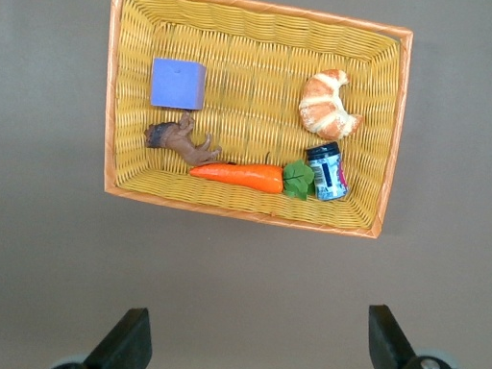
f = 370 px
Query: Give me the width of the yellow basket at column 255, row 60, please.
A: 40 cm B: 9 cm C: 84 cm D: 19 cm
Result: A: 40 cm
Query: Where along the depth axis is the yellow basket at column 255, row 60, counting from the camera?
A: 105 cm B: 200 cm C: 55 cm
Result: C: 55 cm
